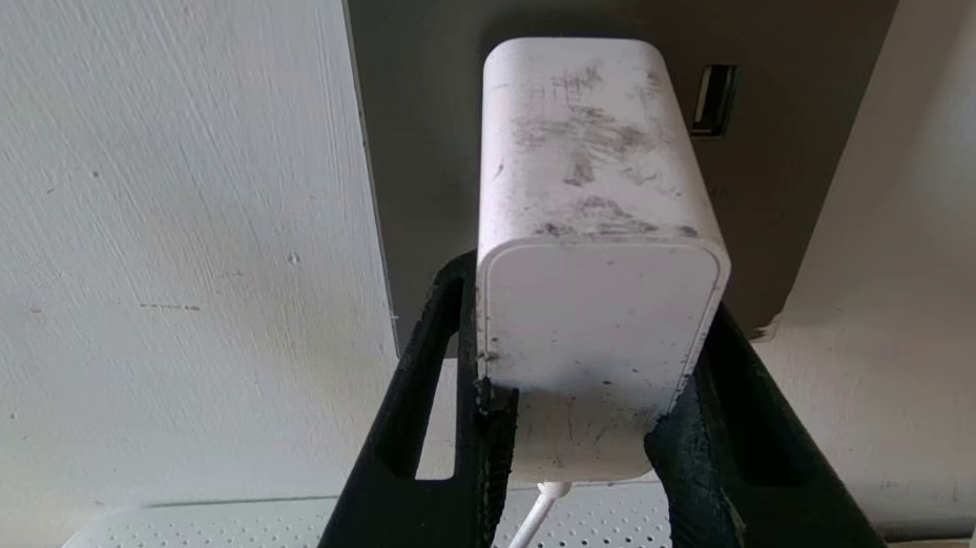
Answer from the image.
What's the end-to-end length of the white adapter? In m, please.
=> approximately 0.071 m
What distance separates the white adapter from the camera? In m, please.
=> approximately 0.081 m
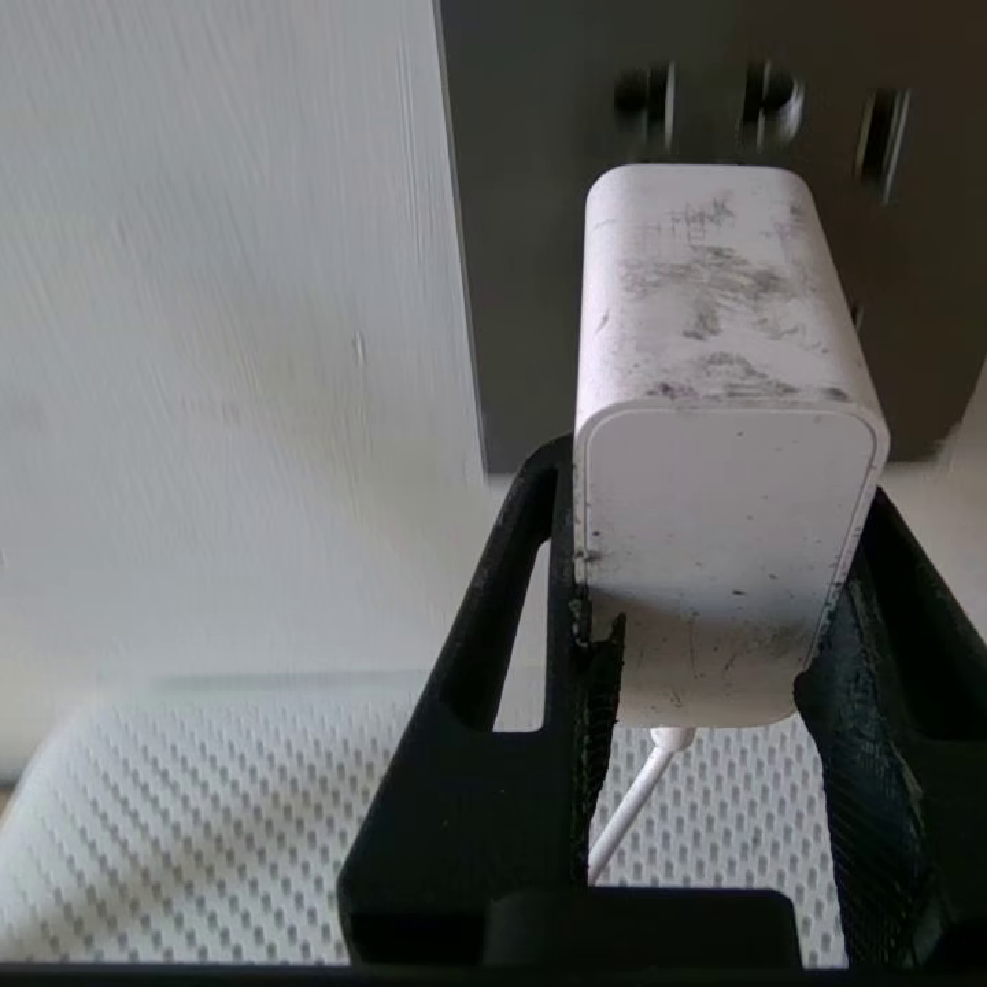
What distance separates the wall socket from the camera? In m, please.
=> approximately 0.122 m
